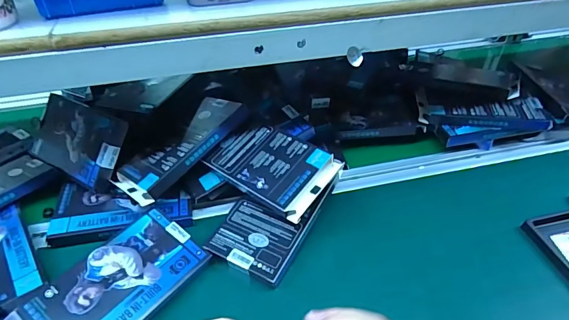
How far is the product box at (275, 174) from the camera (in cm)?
48.0
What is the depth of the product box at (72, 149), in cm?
52.1
